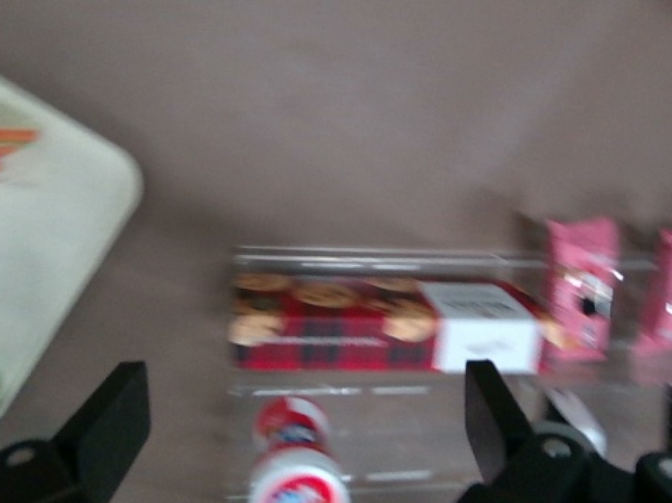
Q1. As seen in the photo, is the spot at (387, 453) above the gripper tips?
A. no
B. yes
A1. A

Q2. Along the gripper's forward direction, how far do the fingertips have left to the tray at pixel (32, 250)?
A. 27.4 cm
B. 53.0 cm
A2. A

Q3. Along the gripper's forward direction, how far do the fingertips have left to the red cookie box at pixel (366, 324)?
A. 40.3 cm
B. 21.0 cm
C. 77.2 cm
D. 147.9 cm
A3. B

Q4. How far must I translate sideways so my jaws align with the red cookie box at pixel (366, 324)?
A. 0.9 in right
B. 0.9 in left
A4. A

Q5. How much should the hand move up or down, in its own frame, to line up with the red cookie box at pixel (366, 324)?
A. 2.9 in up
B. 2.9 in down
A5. B

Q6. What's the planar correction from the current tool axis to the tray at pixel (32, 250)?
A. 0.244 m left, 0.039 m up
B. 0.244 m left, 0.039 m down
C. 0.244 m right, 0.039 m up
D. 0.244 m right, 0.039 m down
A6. B

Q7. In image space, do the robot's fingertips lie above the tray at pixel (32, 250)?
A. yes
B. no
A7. B

